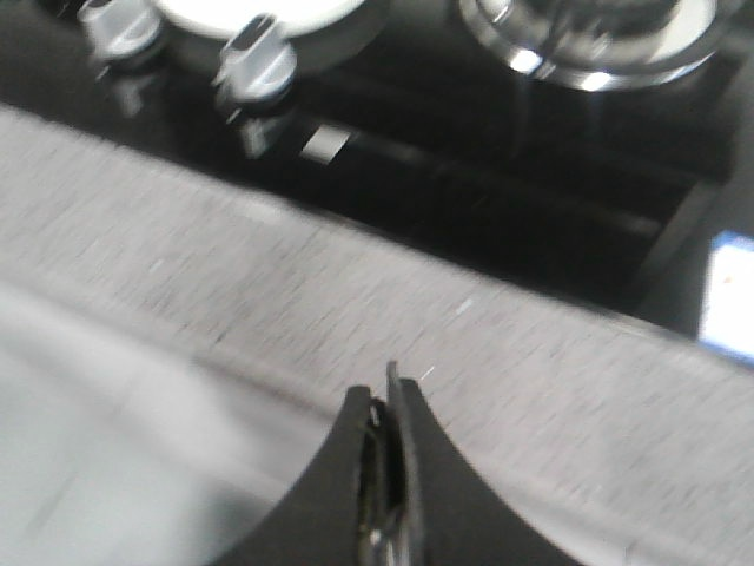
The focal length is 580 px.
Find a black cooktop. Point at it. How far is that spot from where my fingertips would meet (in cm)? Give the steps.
Where the fingertips would meet: at (388, 428), depth ≈ 11.7 cm
Black cooktop: at (561, 191), depth ≈ 31.6 cm
Ahead = object depth - fingertip depth = 31.6 - 11.7 = 19.9 cm
Right of the fingertips ≈ 9.9 cm
Down from the fingertips ≈ -7.4 cm
Distance = √(ahead² + right² + down²) = √(19.9² + 9.9² + (-7.4)²) = 23.4 cm
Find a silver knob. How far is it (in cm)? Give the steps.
Pixel: (121, 28)
Edge pixels: (86, 30), (159, 30)
Span in the image = 159 - 86 = 73 px
True span ≈ 4.3 cm
Depth = focal length × true span / span in the image = 580 × 4.3 / 73 = 34.2 cm
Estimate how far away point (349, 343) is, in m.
0.27
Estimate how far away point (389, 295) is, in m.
0.29
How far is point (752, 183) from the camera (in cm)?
31.9
